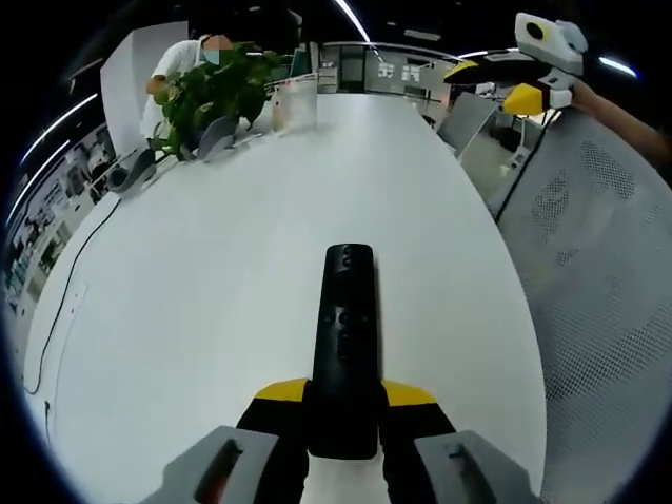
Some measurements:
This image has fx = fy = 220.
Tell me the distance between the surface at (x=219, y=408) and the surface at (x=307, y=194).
Looks like 235 mm.

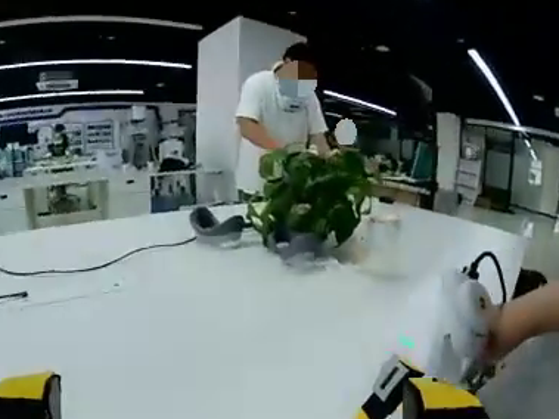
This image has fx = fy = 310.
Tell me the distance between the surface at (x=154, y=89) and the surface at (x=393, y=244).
Looks like 5917 mm.

